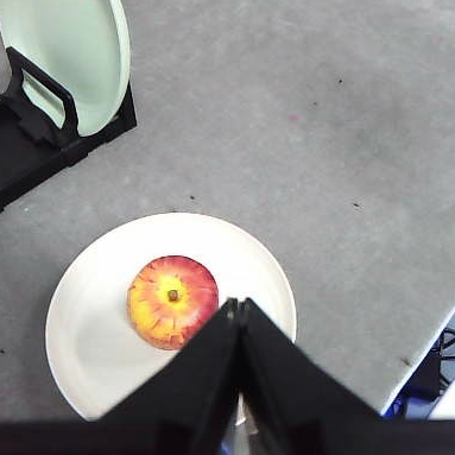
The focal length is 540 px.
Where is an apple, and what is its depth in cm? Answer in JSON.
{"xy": [174, 291], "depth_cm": 43.5}
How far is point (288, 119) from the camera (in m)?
0.612
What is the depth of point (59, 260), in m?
0.497
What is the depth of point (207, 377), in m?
0.091
